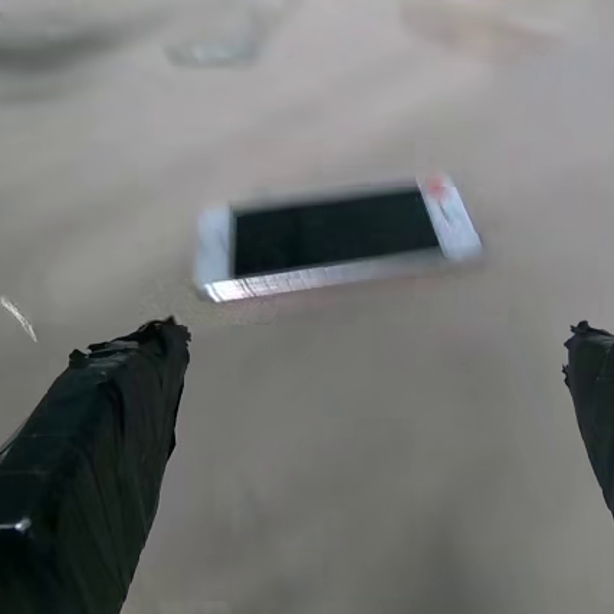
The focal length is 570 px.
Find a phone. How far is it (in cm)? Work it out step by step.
Position in the image: (337, 237)
Edges: (194, 258), (470, 218)
Size in the image = √((470 − 194)² + (258 − 218)²) = 279 px
True size ≈ 12.2 cm
Distance from the camera = focal length × true size ÷ size in the image = 570 × 12.2 ÷ 279 = 24.9 cm
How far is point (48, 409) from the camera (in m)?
0.067
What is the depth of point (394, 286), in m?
0.226
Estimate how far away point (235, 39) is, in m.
0.407
